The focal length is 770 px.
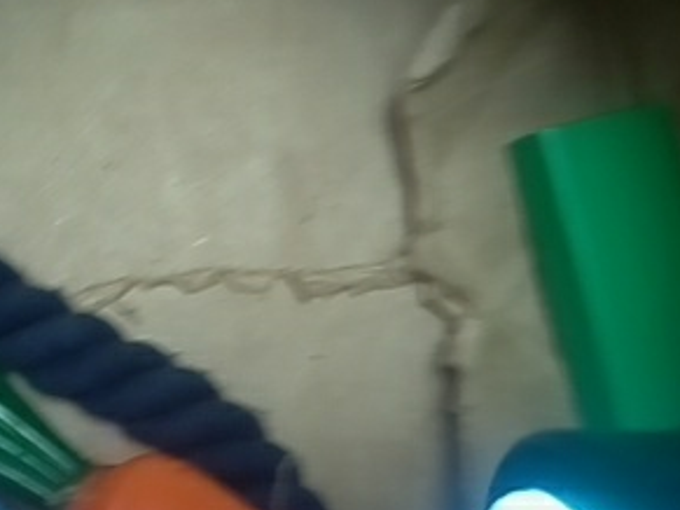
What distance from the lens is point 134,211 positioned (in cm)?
15.2

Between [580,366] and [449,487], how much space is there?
0.035 meters

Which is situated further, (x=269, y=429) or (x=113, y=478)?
(x=269, y=429)

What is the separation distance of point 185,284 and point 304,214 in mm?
28

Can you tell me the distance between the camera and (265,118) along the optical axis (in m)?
0.161

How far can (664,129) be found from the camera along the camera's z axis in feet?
0.538

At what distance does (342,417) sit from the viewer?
159 mm

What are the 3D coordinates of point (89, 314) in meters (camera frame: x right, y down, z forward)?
(-0.045, 0.011, 0.137)

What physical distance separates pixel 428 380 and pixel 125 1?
0.328ft

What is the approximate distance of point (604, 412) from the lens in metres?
0.161

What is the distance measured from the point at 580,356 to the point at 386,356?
0.037 metres

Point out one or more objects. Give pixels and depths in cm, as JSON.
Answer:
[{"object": "green cylinder", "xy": [625, 270], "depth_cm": 16.0}]

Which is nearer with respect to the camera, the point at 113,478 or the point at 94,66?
the point at 113,478

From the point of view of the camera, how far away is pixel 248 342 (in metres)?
0.156

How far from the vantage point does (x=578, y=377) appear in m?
0.165

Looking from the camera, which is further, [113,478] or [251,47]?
[251,47]

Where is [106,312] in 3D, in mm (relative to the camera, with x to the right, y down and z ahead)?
(-46, 12, 149)

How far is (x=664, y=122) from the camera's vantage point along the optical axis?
16.4cm
